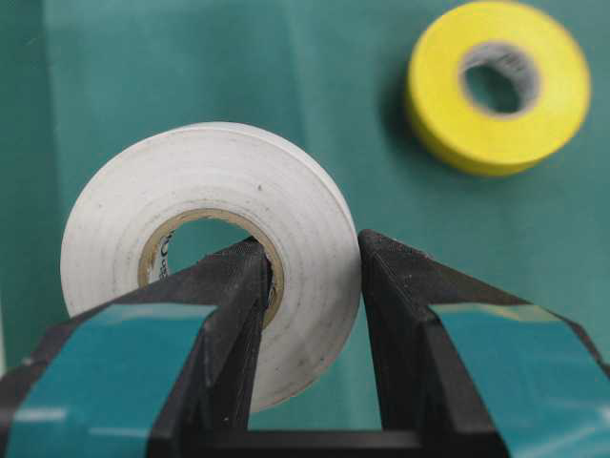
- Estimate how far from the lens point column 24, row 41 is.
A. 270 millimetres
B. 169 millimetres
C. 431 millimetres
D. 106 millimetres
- A
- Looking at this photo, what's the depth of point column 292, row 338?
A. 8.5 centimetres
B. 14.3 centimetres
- B
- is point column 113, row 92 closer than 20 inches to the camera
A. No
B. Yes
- B
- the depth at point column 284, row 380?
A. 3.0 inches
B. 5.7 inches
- B
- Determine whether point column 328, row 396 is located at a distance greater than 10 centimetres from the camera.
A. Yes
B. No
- A
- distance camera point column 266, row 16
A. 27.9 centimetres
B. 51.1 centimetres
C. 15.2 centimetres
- A
